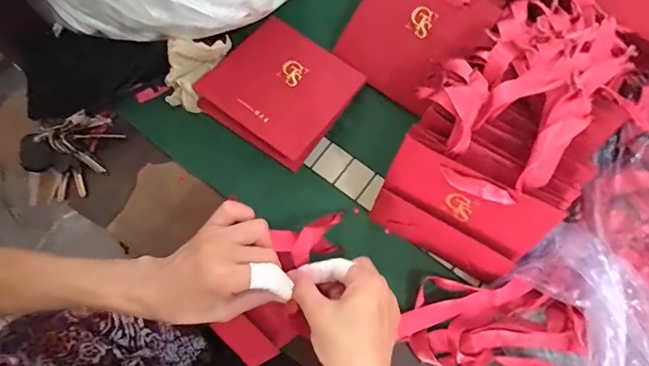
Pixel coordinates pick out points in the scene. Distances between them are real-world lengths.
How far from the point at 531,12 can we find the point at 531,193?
0.799ft

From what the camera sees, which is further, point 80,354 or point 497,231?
point 80,354

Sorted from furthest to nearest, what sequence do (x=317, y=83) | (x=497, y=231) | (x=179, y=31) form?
(x=317, y=83) > (x=179, y=31) > (x=497, y=231)

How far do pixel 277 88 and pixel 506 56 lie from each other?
0.776ft

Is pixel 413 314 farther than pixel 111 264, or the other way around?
pixel 413 314

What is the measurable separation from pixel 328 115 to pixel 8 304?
0.340m

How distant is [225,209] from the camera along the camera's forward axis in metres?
0.362

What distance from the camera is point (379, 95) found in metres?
0.509

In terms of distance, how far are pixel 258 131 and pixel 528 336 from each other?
34.0 cm

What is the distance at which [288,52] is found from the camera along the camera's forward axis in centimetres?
50.8

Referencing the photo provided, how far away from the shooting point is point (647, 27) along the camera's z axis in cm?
47.5

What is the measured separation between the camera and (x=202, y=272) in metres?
0.334

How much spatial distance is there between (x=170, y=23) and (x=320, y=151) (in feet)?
0.659

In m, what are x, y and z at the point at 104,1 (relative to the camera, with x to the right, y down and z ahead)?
(-0.217, -0.179, 0.433)

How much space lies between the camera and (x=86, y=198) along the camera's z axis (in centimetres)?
50.0

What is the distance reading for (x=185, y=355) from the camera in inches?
21.67

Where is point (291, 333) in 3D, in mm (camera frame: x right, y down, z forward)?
(-31, 143, 419)

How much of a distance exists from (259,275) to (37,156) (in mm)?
326

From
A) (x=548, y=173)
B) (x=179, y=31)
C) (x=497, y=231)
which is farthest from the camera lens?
(x=179, y=31)

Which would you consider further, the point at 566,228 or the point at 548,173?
the point at 566,228

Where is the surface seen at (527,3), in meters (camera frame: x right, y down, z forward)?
(0.221, -0.195, 0.478)

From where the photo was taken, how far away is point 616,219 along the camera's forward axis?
0.428 m

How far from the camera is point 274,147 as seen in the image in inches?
18.24
